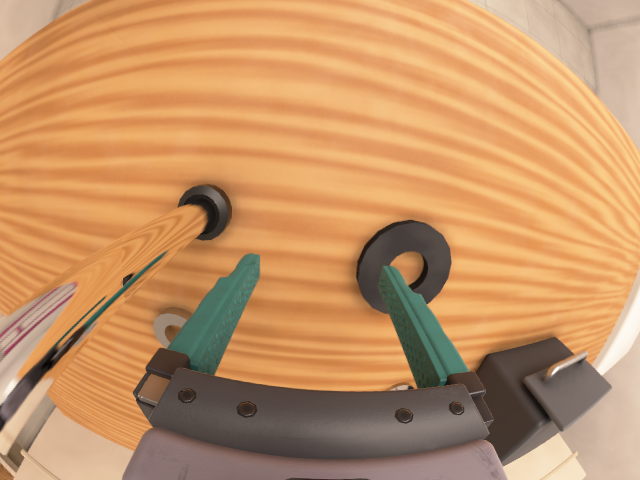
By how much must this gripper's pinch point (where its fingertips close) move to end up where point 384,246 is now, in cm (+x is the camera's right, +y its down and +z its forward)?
(5.2, -1.6, 3.3)

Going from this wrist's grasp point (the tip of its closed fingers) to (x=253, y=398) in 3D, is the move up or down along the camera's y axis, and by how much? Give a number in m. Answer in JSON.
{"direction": "down", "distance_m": 0.016}

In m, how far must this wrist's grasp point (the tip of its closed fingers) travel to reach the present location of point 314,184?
0.068

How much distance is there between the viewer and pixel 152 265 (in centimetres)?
9.4

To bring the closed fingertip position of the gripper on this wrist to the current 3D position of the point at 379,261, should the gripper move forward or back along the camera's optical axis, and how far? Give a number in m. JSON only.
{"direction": "forward", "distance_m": 0.037}

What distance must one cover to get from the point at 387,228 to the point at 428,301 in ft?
0.284

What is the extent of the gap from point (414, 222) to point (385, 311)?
86 mm

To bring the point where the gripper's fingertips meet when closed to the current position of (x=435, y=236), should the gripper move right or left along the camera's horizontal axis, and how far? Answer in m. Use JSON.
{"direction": "right", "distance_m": 0.098}

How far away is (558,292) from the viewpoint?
0.844 feet

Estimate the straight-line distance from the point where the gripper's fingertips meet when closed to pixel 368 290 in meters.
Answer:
0.065

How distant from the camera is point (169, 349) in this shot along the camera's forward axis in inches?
2.79

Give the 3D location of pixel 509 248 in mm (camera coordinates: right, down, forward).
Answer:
(207, 9, 222)

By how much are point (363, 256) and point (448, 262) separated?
0.082 meters

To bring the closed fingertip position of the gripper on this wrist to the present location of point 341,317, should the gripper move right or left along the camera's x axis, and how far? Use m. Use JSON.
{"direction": "right", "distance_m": 0.020}

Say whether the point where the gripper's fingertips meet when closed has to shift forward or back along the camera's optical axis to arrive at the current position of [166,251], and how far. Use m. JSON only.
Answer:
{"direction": "back", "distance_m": 0.060}

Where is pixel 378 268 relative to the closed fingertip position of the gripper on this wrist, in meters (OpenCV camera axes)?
(0.048, 0.003, 0.039)

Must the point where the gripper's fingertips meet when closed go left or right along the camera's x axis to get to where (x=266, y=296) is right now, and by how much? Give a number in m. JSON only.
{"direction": "left", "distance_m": 0.048}

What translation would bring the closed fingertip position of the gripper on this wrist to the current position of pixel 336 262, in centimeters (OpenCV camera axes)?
(1.4, -0.2, 4.6)

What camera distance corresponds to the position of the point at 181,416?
41mm

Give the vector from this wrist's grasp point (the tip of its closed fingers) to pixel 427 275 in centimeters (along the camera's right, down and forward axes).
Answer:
(9.6, 1.1, 4.5)
